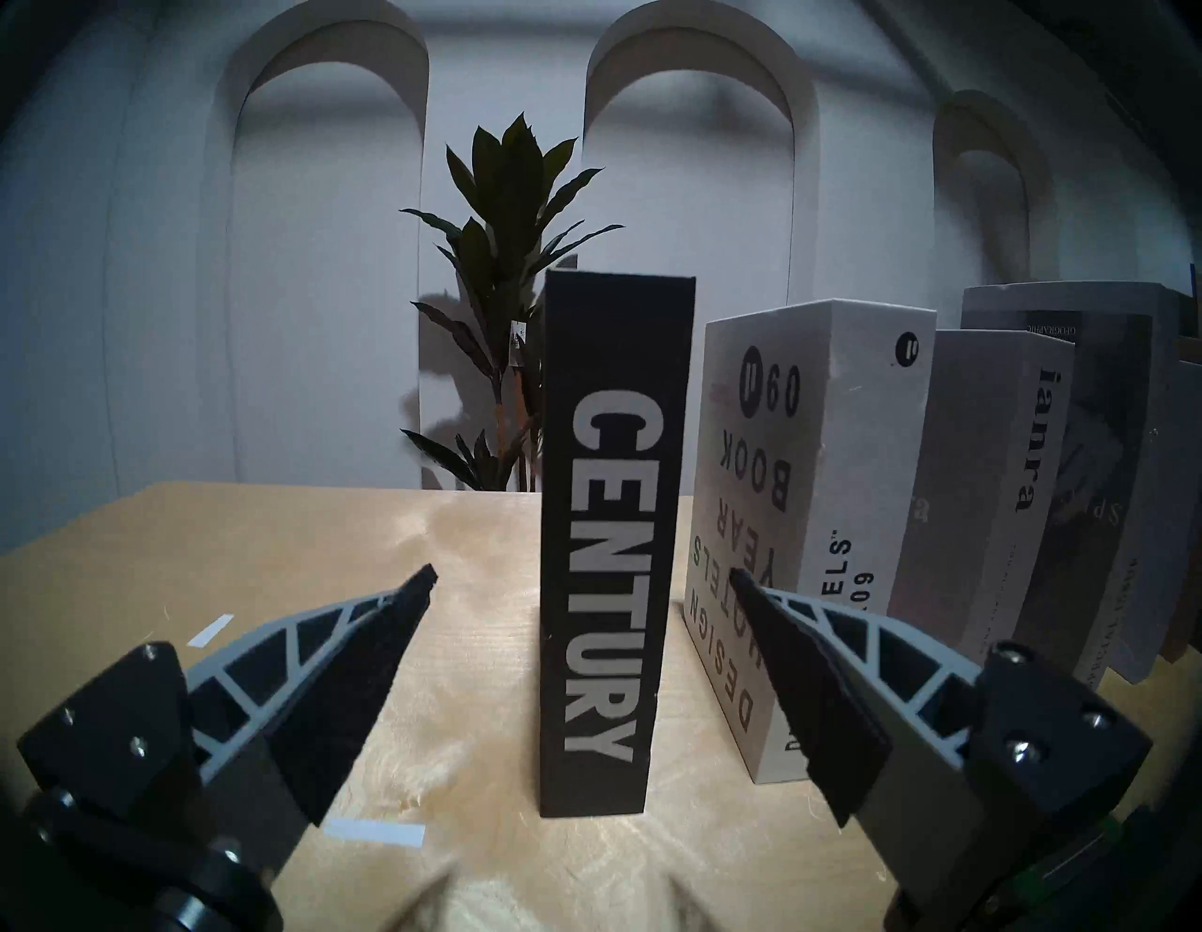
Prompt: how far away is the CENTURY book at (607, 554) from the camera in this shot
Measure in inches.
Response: ~6.1 in

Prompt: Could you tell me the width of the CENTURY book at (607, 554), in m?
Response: ~0.046 m

